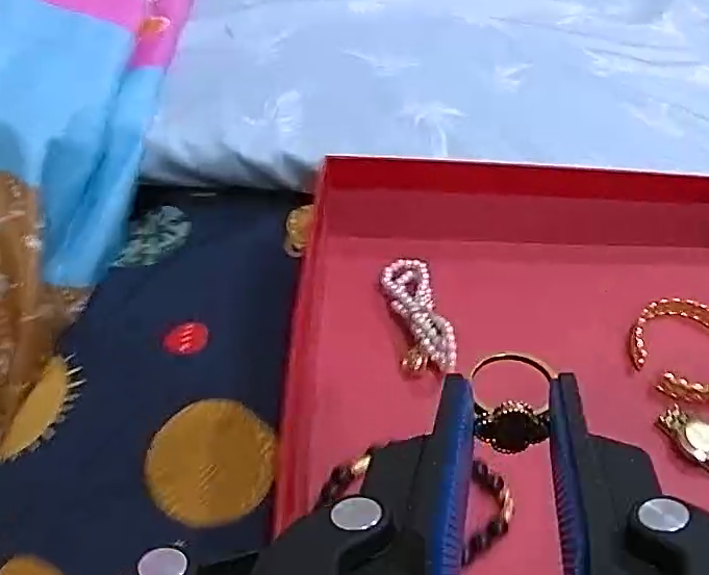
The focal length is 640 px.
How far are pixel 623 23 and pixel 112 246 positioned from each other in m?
0.429

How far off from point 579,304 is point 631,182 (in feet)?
0.221

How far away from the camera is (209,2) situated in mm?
452

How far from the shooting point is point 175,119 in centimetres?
34.2

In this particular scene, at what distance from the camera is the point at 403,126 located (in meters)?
0.340

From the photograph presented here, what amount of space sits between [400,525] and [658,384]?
211 mm

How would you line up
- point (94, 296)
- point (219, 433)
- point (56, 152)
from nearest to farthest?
point (219, 433) → point (56, 152) → point (94, 296)

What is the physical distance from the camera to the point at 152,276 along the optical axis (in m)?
0.313

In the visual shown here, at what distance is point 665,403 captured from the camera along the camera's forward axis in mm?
249

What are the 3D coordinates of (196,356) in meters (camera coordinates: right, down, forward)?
(-0.070, 0.030, 0.275)

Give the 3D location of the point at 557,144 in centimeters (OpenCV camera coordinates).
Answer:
(11.2, -8.0, 33.7)

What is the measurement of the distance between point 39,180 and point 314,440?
17.0cm

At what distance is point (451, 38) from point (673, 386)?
0.937ft

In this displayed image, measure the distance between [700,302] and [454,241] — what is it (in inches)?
4.99

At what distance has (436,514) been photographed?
0.085 meters

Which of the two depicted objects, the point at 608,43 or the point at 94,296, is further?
the point at 608,43

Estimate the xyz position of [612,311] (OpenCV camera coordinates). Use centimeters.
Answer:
(12.2, 1.3, 28.8)

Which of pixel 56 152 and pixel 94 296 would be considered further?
pixel 94 296

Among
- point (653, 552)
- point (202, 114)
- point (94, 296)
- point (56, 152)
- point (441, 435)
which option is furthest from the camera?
point (202, 114)

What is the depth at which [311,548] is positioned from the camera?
0.256 ft

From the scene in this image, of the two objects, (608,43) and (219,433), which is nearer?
(219,433)

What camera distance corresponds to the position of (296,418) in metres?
0.210

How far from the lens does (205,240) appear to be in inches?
13.01
